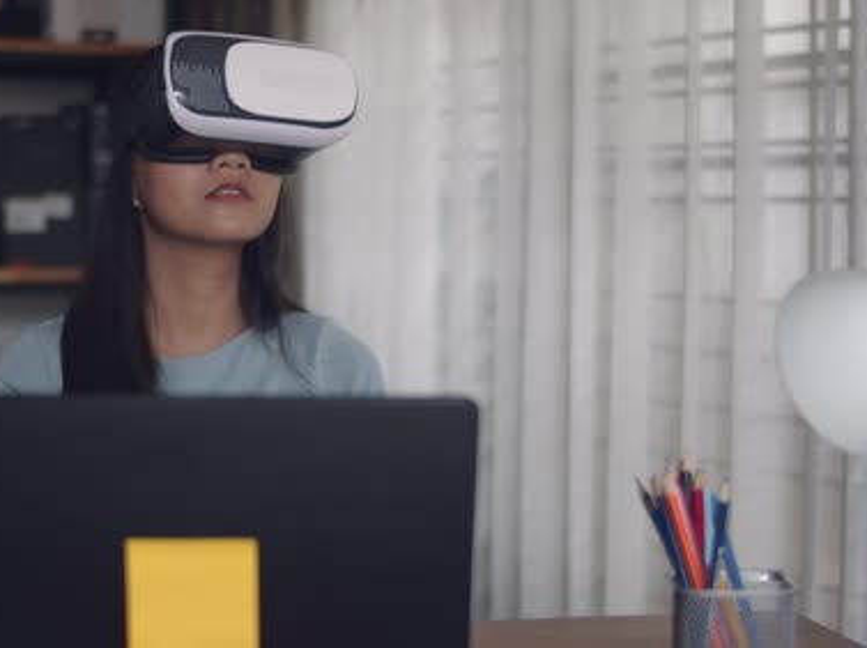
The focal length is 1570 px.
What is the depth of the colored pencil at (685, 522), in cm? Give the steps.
Edges: (667, 473), (702, 590)
Actual size across the line of sight ≈ 9.0 cm
Apparent size = sqrt((702 - 667)^2 + (590 - 473)^2) = 122 px
Depth = focal length * actual size / apparent size = 1570 * 9.0 / 122 = 115.8 cm
